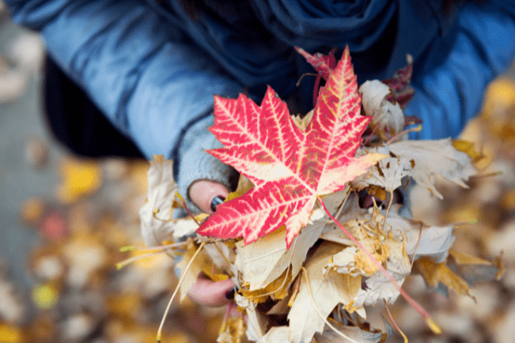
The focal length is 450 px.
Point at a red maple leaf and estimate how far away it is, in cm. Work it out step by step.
Position in the image: (287, 156)
Edge pixels: (210, 235), (357, 84)
Span in pixels = √((357 - 210)² + (235 - 84)²) = 211 px
Physical span ≈ 14.8 cm
Depth = focal length × physical span / span in pixels = 450 × 14.8 / 211 = 31.6 cm
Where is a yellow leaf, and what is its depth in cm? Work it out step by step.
Position in the image: (441, 276)
Edge pixels: (416, 261), (469, 291)
Span in pixels = √((469 - 416)² + (291 - 261)²) = 61 px
Physical span ≈ 5.1 cm
Depth = focal length × physical span / span in pixels = 450 × 5.1 / 61 = 37.6 cm
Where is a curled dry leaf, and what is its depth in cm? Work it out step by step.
Position in the image: (158, 202)
Edge pixels: (154, 245), (163, 156)
Span in pixels = √((163 - 154)² + (245 - 156)²) = 89 px
Physical span ≈ 7.5 cm
Depth = focal length × physical span / span in pixels = 450 × 7.5 / 89 = 37.9 cm
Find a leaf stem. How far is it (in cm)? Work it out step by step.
Position in the image: (388, 275)
Edge pixels: (318, 197), (440, 332)
Span in pixels = √((440 - 318)² + (332 - 197)²) = 182 px
Physical span ≈ 11.3 cm
Depth = focal length × physical span / span in pixels = 450 × 11.3 / 182 = 27.9 cm
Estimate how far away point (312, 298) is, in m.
0.32
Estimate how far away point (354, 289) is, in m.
0.32
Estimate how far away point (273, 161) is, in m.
0.32
